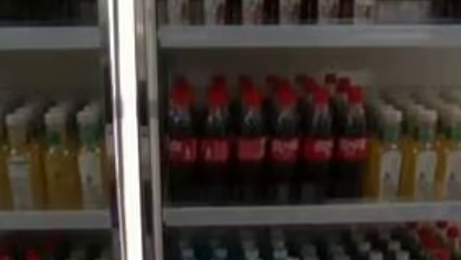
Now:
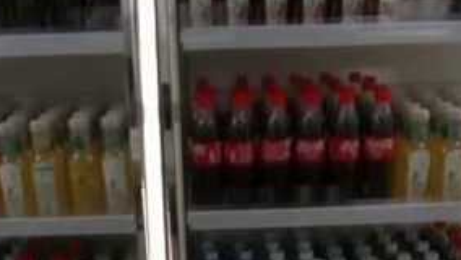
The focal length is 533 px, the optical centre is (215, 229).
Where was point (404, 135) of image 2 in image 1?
[377, 136]
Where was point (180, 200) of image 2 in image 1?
[157, 197]
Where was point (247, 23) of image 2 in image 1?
[224, 22]
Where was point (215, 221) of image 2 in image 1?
[190, 218]
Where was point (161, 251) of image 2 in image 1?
[137, 247]
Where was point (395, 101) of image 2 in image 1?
[368, 103]
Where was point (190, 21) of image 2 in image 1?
[168, 19]
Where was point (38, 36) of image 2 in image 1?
[14, 30]
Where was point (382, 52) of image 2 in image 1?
[358, 55]
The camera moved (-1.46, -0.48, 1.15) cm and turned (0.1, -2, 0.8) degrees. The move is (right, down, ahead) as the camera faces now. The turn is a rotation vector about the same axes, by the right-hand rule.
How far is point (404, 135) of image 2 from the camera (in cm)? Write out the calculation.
Match in image 1: (377, 136)
Lens distortion: small
With the camera's turn undone = (377, 136) rotated by (-0.1, 2, -0.8) degrees = (396, 134)
Parallax in x = 396 − 404 = -8 px, too small to triangulate
Estimated depth ≈ 109.7 cm
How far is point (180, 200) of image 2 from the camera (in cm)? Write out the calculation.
Match in image 1: (157, 197)
Lens distortion: small
With the camera's turn undone = (157, 197) rotated by (-0.1, 2, -0.8) degrees = (175, 199)
Parallax in x = 175 − 180 = -5 px, too small to triangulate
Estimated depth ≈ 104.2 cm
